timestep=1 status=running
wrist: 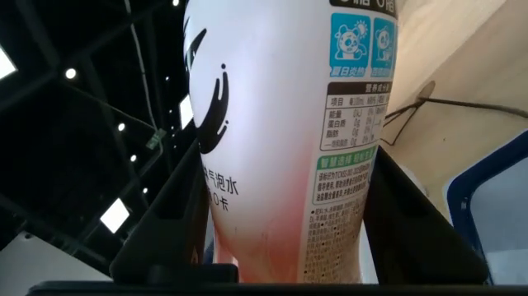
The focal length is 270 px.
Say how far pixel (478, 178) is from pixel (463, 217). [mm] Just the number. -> 43
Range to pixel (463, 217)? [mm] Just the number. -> 286
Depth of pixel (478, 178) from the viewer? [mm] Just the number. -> 286
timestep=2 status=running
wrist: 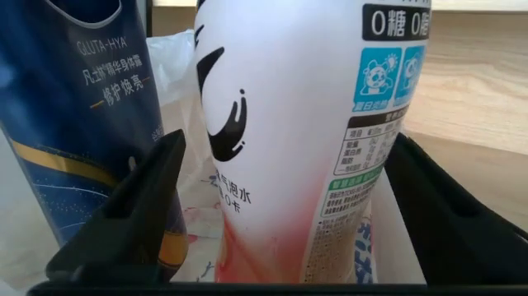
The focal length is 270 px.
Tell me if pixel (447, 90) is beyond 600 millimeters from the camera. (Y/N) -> N
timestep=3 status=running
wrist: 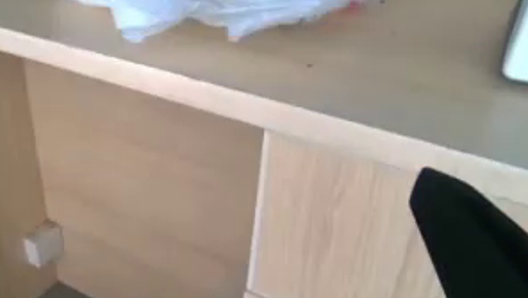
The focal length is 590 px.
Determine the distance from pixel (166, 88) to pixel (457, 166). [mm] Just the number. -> 175
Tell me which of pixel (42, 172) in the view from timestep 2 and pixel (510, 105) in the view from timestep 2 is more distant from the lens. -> pixel (510, 105) in the view from timestep 2
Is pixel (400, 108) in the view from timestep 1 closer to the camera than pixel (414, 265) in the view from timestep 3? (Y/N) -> N
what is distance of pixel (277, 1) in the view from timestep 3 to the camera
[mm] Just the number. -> 373
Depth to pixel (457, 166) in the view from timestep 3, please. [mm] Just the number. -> 326
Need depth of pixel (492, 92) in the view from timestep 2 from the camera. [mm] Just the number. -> 313
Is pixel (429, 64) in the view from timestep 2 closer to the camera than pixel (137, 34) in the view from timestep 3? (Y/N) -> Y
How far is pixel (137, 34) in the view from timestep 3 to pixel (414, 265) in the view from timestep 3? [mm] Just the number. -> 233
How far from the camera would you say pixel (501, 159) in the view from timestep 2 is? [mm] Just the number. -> 334
